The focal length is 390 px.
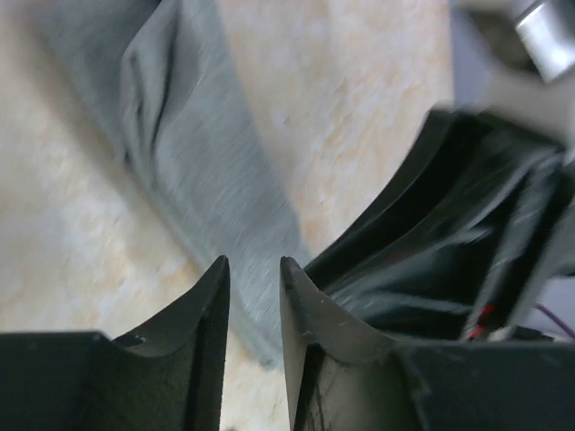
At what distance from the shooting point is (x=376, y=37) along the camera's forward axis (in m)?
0.388

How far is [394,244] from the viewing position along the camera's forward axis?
0.587 ft

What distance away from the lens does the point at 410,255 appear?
6.75 inches

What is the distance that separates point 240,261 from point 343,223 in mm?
142

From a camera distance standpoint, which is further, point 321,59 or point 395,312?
point 321,59

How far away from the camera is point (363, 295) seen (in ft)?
0.602

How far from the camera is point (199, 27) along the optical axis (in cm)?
20.8

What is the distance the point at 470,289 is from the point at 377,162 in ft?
0.837

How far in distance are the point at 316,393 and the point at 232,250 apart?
0.196 metres

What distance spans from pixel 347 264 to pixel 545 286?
8.4 cm

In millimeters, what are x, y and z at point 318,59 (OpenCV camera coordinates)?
(24, -125, 317)

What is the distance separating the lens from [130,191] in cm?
20.0

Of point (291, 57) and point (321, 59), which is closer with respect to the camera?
point (291, 57)

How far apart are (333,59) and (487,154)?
20.7 cm

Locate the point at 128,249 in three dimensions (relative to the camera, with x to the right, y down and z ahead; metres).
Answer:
(-0.085, 0.018, 0.204)

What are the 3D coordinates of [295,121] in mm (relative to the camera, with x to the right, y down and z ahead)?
(6, -72, 303)

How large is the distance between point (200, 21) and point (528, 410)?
0.224 meters

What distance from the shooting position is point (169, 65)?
0.193 m

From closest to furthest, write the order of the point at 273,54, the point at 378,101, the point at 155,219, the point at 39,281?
the point at 39,281
the point at 155,219
the point at 273,54
the point at 378,101

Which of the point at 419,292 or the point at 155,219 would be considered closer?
the point at 419,292

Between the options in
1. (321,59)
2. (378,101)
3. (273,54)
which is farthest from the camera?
(378,101)

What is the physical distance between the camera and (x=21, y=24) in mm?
152

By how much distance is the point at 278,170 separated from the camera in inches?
11.54
